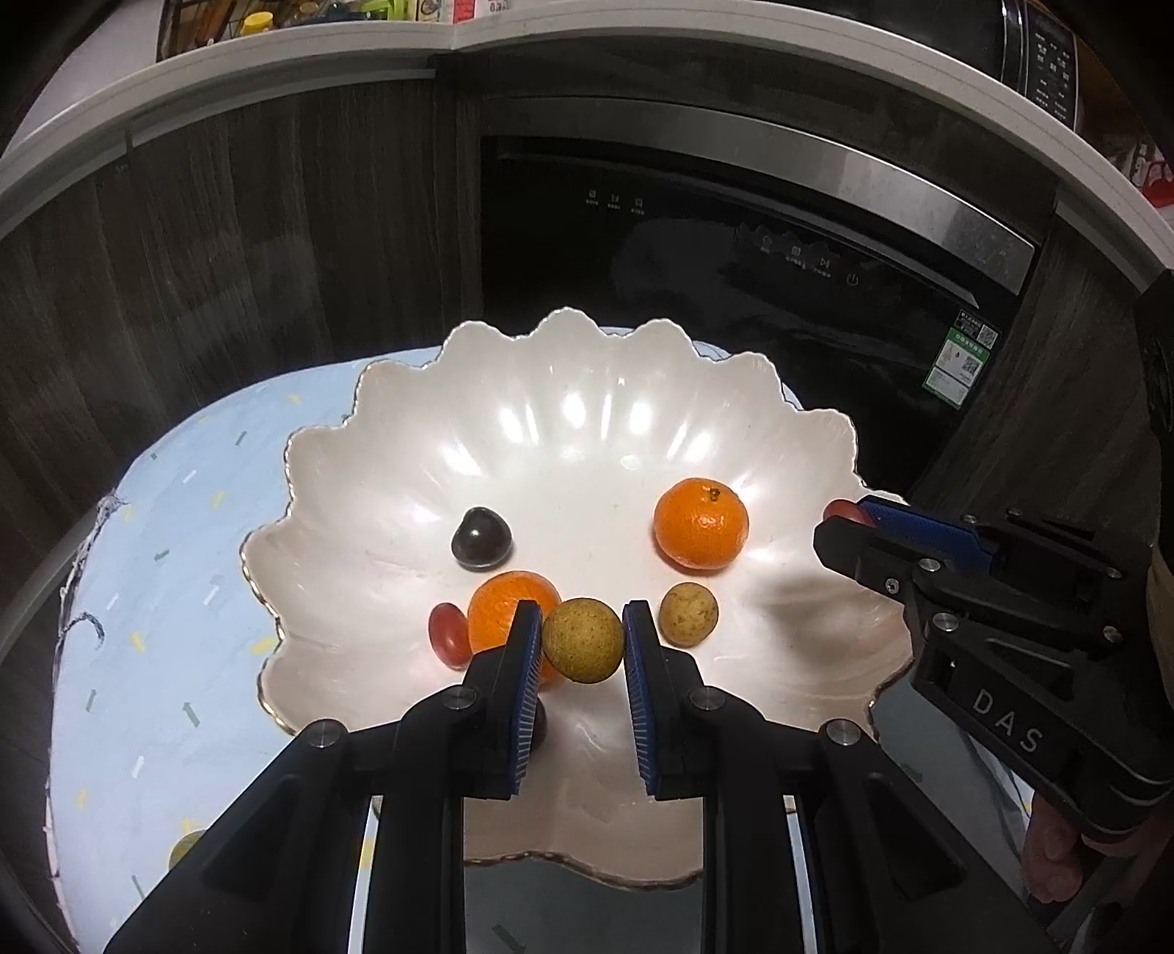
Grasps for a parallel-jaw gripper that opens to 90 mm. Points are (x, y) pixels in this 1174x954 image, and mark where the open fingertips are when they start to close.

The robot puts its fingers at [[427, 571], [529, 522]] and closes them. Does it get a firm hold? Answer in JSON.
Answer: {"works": true}

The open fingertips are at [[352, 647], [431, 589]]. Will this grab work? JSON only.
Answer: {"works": false, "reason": "misses"}

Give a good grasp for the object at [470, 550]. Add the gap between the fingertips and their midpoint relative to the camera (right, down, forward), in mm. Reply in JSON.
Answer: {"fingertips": [[433, 560], [533, 540]], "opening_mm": 50, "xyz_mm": [-46, 25, 213]}

